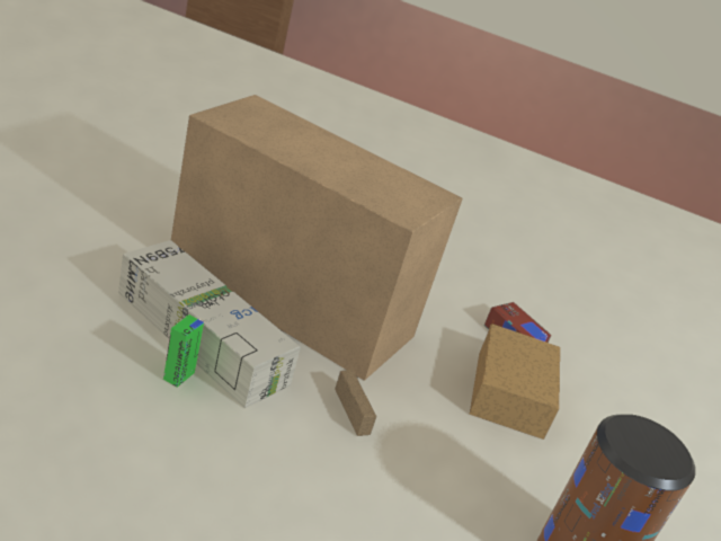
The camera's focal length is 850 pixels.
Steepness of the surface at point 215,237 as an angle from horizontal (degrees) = 90 deg
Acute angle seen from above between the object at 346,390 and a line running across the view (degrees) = 69 deg
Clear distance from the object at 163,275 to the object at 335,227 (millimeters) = 22 millimetres
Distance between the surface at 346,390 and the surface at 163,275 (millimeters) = 179 millimetres
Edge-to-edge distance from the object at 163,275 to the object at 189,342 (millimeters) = 8 millimetres
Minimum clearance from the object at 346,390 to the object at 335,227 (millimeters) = 19 millimetres
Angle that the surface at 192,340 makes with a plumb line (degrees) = 0 deg
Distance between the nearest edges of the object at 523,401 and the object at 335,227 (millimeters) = 63 millimetres
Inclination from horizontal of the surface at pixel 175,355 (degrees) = 90 deg
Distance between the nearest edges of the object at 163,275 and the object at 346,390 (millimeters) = 37 millimetres
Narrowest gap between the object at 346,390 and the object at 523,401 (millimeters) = 98 millimetres
